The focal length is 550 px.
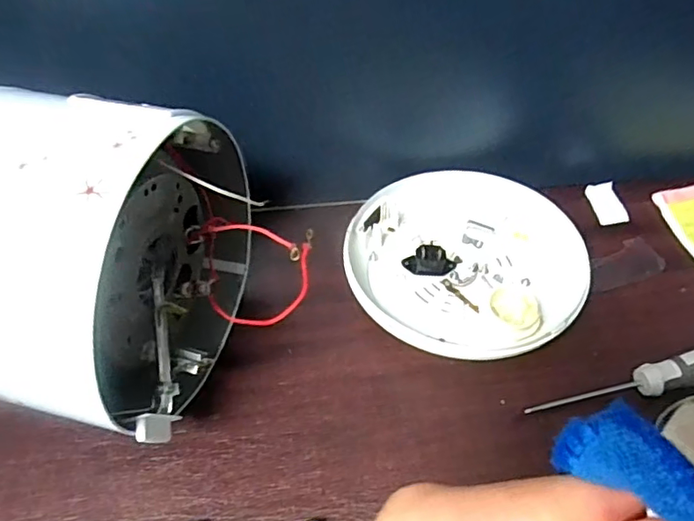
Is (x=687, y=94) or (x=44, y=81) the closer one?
(x=44, y=81)

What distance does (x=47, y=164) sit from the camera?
29.1 cm

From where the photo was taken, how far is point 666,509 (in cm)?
11.1

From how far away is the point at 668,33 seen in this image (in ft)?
1.856

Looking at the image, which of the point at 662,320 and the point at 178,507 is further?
the point at 662,320

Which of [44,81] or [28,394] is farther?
[44,81]

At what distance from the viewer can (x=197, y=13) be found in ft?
1.771

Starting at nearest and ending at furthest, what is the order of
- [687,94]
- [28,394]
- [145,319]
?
[28,394]
[145,319]
[687,94]

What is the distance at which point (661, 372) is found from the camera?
0.405 meters

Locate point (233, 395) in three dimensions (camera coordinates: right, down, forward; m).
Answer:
(-0.088, 0.105, 0.431)

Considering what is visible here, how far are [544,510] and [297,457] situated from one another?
0.289 meters

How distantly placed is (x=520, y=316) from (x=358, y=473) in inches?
6.98

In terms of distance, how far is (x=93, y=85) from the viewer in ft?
1.649

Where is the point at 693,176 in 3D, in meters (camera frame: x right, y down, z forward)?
(0.392, -0.095, 0.616)

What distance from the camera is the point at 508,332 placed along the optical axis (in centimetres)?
43.8

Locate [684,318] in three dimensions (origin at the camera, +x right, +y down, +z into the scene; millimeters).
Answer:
(292, 50, 470)

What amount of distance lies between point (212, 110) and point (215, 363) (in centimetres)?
27.3

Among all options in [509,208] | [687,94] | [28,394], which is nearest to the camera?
[28,394]

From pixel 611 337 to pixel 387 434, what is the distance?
8.28 inches

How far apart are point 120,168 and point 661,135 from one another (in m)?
0.581

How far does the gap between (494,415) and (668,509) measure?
30.1 cm

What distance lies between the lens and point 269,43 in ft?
1.921

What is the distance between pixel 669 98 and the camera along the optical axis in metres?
0.595
